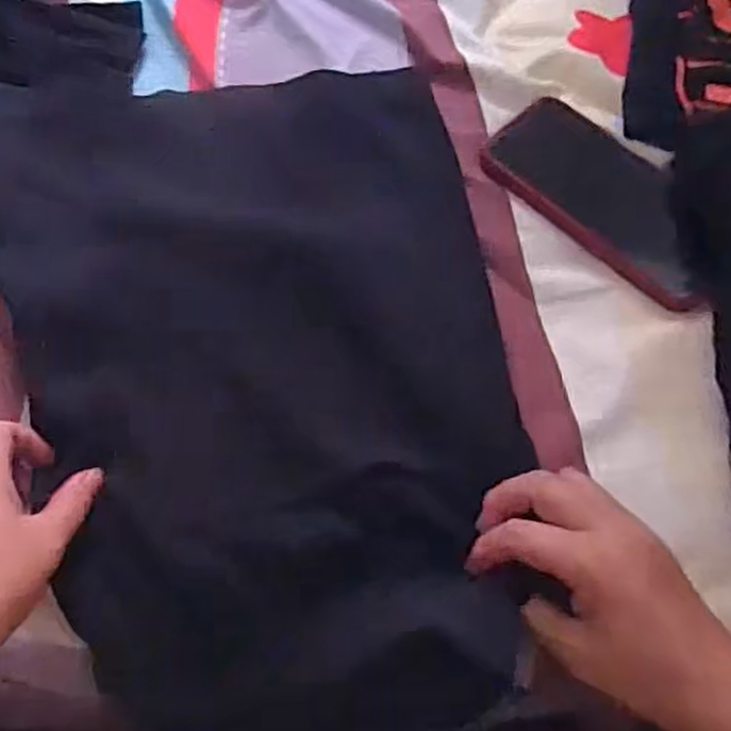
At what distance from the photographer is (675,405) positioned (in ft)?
1.50

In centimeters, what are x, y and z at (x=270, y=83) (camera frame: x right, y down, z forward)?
(-6.7, -20.1, 52.9)

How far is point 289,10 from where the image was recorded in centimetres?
55.3

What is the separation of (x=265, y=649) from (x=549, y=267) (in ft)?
0.90

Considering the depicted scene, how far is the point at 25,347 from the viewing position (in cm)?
43.8

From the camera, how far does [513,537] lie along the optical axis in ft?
1.27

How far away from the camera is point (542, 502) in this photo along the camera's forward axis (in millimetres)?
400

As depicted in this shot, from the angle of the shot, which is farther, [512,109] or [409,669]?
[512,109]

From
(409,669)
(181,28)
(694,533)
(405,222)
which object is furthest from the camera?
(181,28)

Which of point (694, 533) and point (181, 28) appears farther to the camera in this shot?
point (181, 28)

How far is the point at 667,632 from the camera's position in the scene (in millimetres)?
364

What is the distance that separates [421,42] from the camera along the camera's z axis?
1.821ft

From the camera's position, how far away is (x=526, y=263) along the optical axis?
1.629 feet

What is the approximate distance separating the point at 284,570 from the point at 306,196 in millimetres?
238

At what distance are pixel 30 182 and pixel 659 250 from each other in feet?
1.31

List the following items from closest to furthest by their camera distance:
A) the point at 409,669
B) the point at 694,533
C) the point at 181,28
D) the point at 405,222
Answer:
the point at 409,669 < the point at 694,533 < the point at 405,222 < the point at 181,28

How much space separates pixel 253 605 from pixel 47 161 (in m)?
0.31

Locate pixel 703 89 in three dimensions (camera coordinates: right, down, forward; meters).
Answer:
(0.220, -0.182, 0.523)

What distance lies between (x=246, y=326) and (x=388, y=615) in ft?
0.60

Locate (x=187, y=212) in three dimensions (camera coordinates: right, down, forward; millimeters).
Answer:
(-118, -102, 498)

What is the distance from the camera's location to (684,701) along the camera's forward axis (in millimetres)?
359

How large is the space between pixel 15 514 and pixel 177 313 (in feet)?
0.54

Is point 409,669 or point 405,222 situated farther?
point 405,222
